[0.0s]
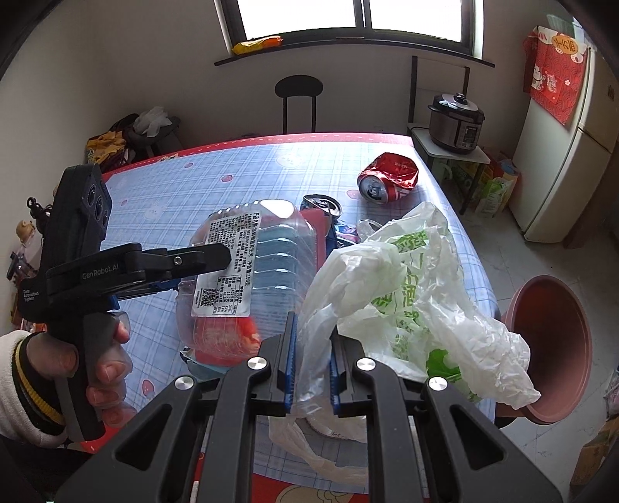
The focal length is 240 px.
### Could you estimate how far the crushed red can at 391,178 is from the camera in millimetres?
Around 323 mm.

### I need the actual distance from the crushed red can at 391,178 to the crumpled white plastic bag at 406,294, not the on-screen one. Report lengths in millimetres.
Approximately 256 mm.

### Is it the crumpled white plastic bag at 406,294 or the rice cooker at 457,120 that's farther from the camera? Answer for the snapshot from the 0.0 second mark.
The rice cooker is the more distant one.

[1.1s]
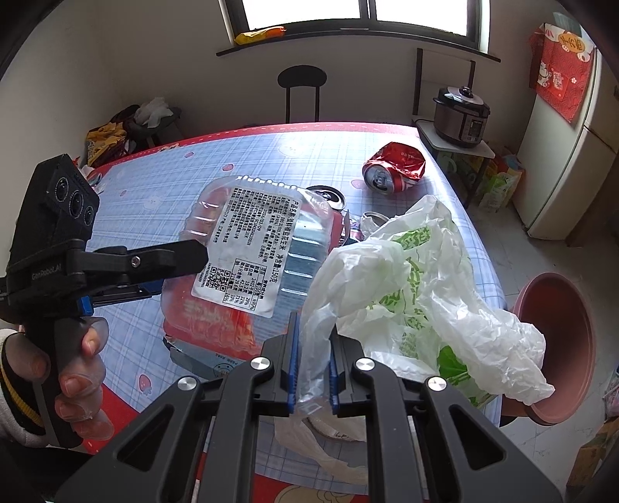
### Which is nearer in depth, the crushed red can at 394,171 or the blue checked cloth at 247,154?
The crushed red can, I think.

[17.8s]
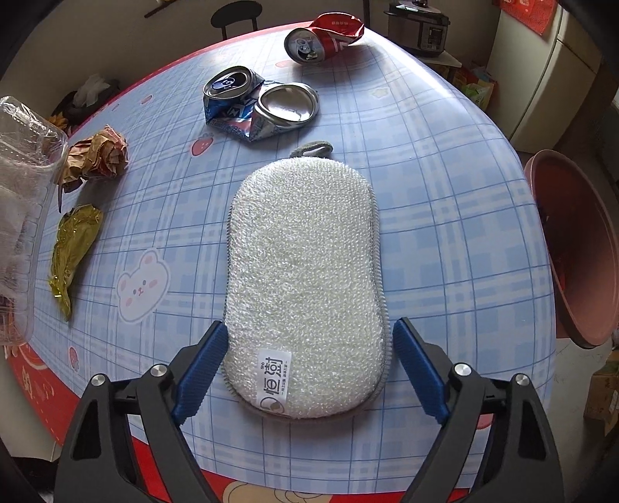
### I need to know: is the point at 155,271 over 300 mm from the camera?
no

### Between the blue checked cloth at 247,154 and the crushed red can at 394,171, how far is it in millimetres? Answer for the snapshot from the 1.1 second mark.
It's about 319 mm.

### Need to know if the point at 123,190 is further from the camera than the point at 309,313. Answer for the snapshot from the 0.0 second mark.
yes

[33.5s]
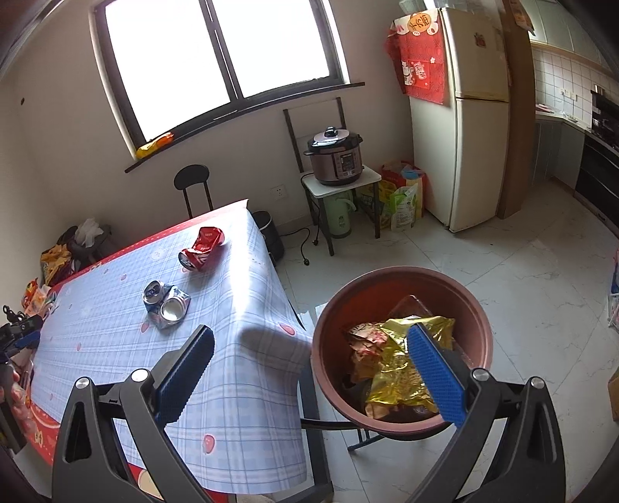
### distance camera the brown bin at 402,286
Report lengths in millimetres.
Roughly 379 mm.

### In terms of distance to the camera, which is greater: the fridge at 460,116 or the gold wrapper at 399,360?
It's the fridge.

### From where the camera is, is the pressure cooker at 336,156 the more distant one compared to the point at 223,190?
no

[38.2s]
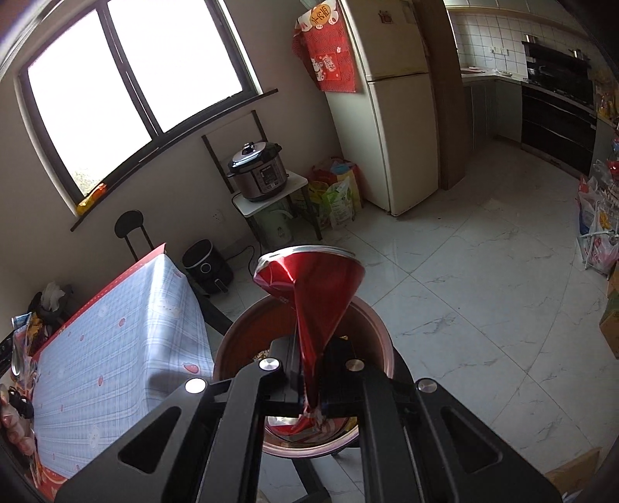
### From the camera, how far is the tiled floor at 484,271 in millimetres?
Somewhere near 987 mm.

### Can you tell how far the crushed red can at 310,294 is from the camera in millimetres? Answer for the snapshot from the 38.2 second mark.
About 82 mm.

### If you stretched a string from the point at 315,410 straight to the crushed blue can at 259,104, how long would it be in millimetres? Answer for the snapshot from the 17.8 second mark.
I'd say 211 mm.

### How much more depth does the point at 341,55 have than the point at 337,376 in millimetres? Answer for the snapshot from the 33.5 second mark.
Looks like 739 mm.

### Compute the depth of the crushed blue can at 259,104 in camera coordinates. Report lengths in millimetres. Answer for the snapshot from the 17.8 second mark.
Somewhere near 163 mm.

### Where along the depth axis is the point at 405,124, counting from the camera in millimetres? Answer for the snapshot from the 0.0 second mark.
Depth: 1195 mm.

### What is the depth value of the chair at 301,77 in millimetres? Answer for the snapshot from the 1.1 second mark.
867 mm, roughly.

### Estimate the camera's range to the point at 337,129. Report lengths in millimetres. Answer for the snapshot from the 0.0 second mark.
Estimated at 1278 mm.

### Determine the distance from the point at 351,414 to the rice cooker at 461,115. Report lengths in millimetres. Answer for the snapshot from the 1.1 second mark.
1175 mm or so.

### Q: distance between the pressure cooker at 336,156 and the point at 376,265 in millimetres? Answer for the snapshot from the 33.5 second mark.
Best guess: 640 mm.

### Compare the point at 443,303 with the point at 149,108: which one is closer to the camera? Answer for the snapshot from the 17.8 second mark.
That's the point at 443,303.

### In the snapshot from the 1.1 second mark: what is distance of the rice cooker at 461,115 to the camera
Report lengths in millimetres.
753 mm.

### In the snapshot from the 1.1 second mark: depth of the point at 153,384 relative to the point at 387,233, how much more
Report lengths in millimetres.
By about 101 mm.

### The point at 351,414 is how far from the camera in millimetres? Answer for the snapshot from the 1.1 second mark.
60 mm, roughly.

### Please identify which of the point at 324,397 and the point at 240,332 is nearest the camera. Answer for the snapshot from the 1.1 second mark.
That would be the point at 324,397.

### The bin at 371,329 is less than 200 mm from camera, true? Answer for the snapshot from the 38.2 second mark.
no

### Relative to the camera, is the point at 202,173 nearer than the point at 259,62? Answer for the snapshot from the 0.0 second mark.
yes

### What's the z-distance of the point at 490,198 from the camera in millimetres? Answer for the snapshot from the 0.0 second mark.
Maybe 1105 mm.

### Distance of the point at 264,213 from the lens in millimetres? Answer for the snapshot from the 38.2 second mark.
1359 mm from the camera.

